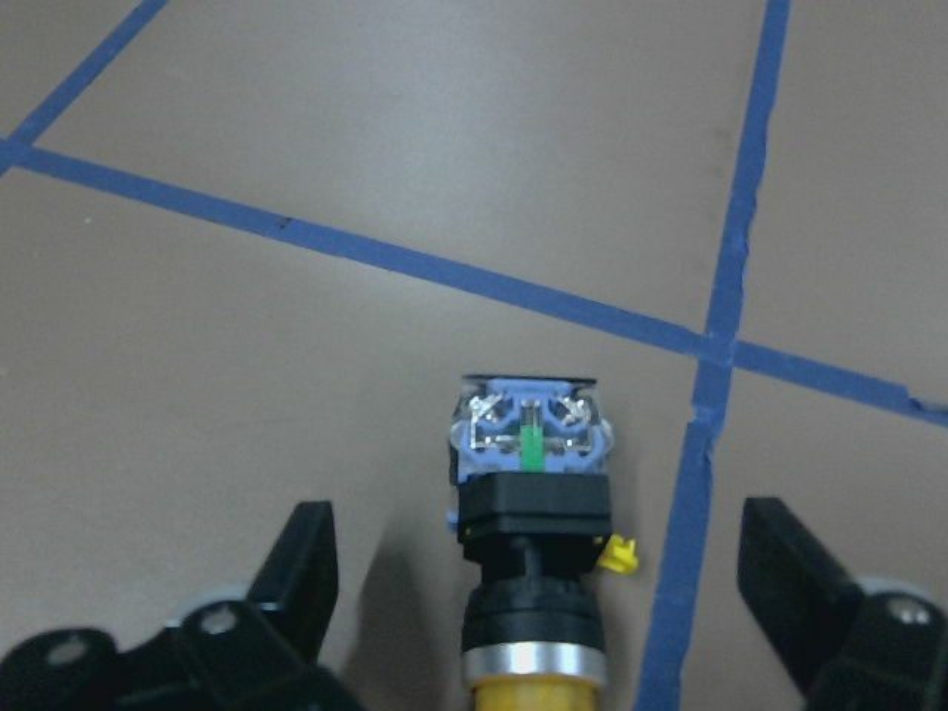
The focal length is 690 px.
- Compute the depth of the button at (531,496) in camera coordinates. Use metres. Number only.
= 0.149
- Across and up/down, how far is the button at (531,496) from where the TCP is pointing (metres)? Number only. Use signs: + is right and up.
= [-0.002, +0.010]
